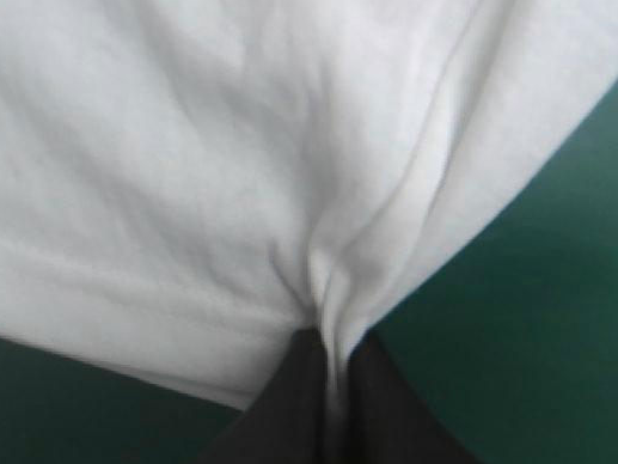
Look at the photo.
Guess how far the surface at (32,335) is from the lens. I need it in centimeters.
13 cm
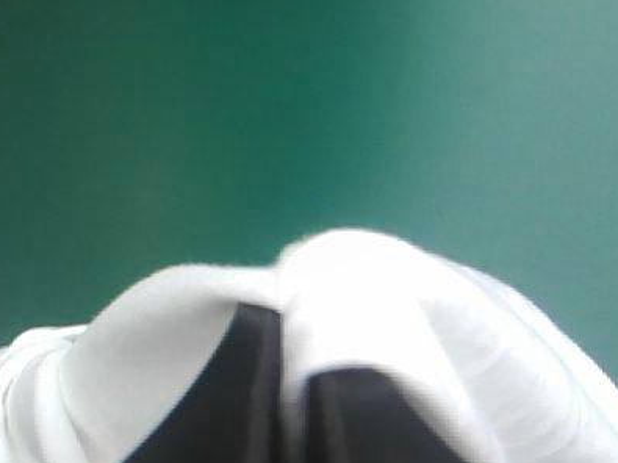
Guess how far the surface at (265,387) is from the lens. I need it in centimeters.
9 cm
